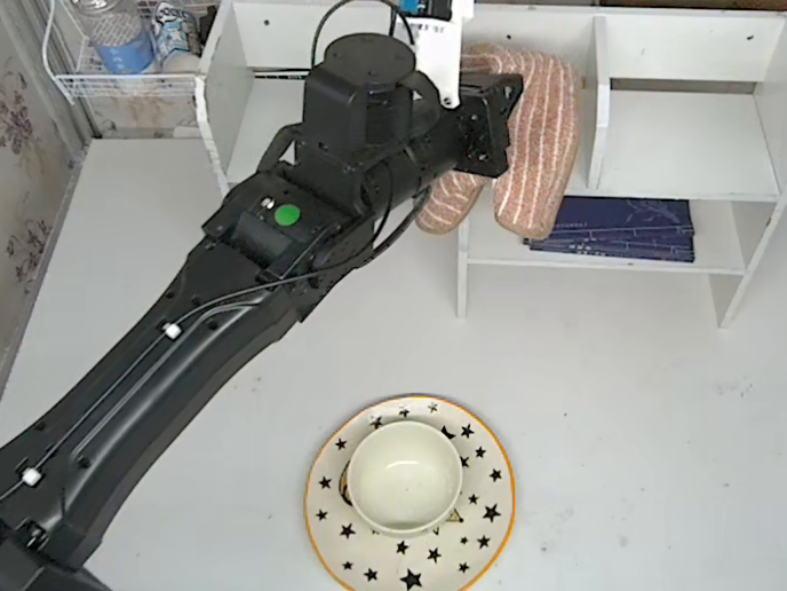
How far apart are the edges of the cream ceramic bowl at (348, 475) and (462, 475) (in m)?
0.119
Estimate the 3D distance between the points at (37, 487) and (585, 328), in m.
0.696
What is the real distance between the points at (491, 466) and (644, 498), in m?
0.167
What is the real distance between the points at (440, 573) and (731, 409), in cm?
37.8
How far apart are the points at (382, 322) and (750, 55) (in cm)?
51.5
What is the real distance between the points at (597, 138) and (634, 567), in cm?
43.9
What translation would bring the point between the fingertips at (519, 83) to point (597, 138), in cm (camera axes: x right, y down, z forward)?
8.0, 3.7, 9.6
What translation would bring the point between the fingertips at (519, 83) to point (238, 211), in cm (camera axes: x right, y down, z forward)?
-18.4, 10.4, -17.6
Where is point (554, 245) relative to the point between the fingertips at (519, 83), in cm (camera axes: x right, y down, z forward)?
5.6, 14.4, 24.4
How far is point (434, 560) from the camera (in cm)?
83.2
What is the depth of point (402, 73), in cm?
50.0
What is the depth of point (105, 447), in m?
0.429
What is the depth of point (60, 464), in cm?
42.2
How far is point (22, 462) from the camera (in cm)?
42.3
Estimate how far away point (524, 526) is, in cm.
86.8
